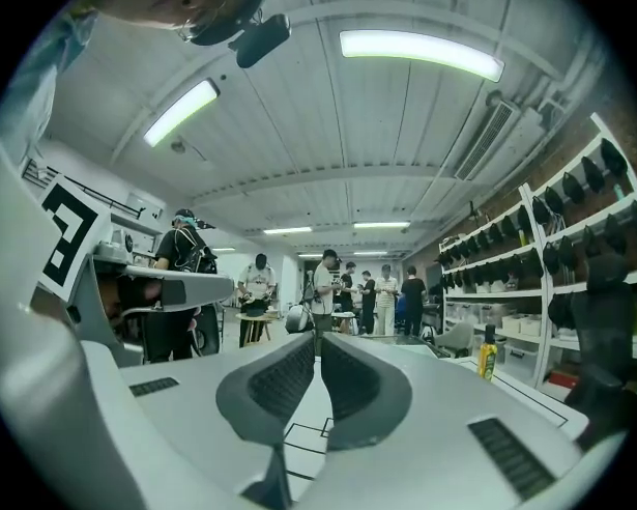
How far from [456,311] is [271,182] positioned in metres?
3.94

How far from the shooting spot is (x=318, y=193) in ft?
9.91

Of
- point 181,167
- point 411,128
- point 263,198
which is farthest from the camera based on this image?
point 263,198

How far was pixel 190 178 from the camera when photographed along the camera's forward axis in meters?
2.36

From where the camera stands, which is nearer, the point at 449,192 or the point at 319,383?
the point at 319,383

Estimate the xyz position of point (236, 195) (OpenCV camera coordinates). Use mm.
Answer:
(-1568, -1146, 2697)

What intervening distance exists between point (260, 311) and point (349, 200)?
2.75 metres

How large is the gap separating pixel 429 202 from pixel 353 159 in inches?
84.46

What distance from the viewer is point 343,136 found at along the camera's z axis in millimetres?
1732

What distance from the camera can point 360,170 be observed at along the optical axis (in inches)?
87.13

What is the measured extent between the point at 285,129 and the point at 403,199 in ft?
8.71

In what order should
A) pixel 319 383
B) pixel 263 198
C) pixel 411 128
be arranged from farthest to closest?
1. pixel 263 198
2. pixel 411 128
3. pixel 319 383

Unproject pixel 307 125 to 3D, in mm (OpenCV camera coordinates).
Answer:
(-138, -1585, 1602)

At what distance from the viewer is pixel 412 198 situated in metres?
2.93

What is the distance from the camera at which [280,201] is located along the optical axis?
3.33 metres

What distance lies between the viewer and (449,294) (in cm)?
243.8

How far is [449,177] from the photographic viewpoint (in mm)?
1895

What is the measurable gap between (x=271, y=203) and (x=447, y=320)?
14.449ft

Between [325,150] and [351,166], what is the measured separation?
0.51m

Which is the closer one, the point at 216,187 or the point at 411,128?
the point at 411,128

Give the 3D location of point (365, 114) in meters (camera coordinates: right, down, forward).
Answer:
(0.536, -1.612, 1.403)

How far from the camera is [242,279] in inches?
92.75

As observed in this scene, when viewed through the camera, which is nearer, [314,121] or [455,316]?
[314,121]
